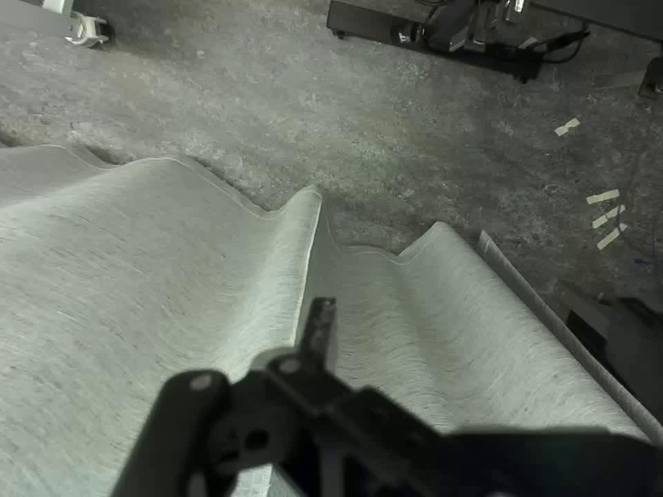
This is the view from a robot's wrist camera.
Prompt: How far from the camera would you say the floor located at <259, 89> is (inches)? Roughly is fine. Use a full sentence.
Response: The z-distance from the camera to the floor located at <259, 89> is 59 inches.

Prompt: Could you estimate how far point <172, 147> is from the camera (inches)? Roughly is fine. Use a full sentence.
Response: From the viewpoint of this photo, point <172, 147> is 61 inches away.

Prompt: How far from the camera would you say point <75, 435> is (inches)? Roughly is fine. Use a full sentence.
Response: The camera is separated from point <75, 435> by 20 inches.

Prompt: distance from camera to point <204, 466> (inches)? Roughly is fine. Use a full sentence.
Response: The depth of point <204, 466> is 4 inches.

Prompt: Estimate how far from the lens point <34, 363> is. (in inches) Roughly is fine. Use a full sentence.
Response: From where the picture was taken, point <34, 363> is about 22 inches away.

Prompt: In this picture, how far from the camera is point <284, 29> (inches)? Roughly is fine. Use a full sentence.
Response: The image puts point <284, 29> at a depth of 57 inches.

